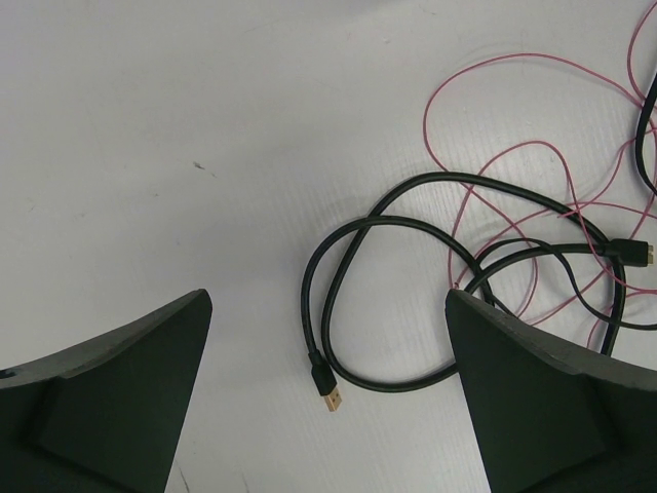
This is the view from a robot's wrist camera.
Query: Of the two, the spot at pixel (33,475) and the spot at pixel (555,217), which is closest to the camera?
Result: The spot at pixel (33,475).
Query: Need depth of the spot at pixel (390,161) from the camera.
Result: Approx. 24.1 centimetres.
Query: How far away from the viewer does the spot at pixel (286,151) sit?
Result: Approx. 24.3 centimetres.
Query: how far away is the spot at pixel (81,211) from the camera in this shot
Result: Approx. 25.5 centimetres.
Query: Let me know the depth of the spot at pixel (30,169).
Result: Approx. 25.3 centimetres.
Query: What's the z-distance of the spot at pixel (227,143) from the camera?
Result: Approx. 24.4 centimetres.
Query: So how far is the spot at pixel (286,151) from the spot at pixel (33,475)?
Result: Approx. 20.4 centimetres.
